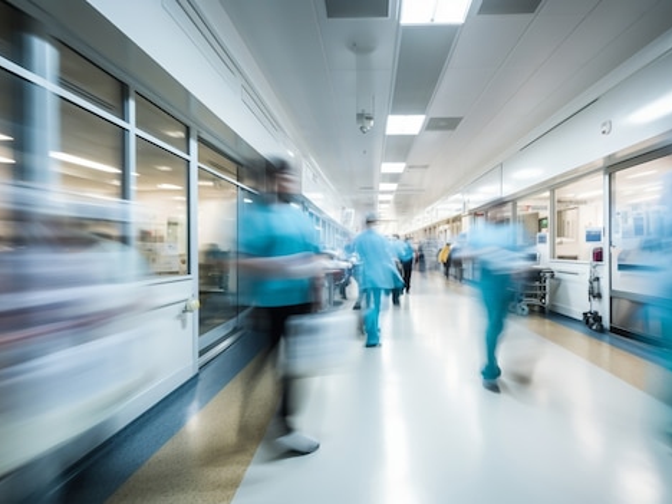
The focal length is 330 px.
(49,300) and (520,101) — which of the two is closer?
(49,300)

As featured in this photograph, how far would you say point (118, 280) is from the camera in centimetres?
130

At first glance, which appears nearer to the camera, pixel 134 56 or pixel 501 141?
pixel 134 56

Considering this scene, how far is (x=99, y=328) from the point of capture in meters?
1.21

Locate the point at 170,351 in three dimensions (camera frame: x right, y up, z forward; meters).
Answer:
(-1.37, -0.83, 2.89)

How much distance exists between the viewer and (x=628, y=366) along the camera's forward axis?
10.5 ft

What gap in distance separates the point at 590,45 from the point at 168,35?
4030mm

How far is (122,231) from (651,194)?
17.9 ft

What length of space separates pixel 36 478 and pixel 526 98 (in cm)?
611

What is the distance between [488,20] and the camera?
10.1 feet

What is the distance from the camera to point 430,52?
3.66 m

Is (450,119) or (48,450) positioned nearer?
(48,450)

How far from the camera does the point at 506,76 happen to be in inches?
161

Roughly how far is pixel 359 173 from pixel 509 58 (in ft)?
20.5

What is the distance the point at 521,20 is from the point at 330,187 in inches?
345

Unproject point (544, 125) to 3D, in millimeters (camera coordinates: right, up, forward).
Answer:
(3535, 2128, 5391)

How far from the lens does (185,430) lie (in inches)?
92.5

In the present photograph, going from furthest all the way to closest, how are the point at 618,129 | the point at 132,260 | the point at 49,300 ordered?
the point at 618,129 → the point at 132,260 → the point at 49,300

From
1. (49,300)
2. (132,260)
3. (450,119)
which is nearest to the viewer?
(49,300)

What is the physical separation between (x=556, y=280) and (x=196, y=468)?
6.34 metres

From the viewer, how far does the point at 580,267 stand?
5.20m

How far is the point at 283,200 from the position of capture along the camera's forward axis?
77.6 inches

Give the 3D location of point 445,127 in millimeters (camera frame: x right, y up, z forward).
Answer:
(2040, 2295, 6007)
